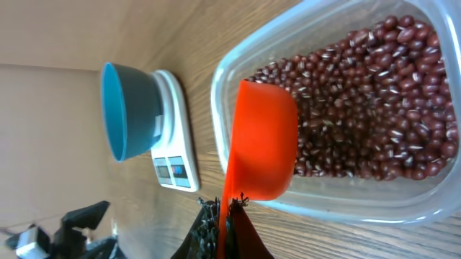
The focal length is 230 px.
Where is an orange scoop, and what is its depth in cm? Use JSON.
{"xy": [260, 139], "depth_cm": 10.4}
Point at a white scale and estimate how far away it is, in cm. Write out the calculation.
Position in the image: (171, 151)
Edges: (158, 70), (178, 189)
Apparent size = sqrt((178 - 158)**2 + (189 - 70)**2) = 121 px
Physical size ~ 21.2 cm
Depth = focal length * physical size / apparent size = 230 * 21.2 / 121 = 40.3 cm
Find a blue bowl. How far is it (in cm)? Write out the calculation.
Position in the image: (130, 94)
Edges: (127, 66), (138, 154)
Apparent size = sqrt((138 - 127)**2 + (154 - 66)**2) = 89 px
Physical size ~ 13.7 cm
Depth = focal length * physical size / apparent size = 230 * 13.7 / 89 = 35.4 cm
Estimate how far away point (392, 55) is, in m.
0.126
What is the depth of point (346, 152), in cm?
15.6
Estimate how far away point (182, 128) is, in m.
0.376
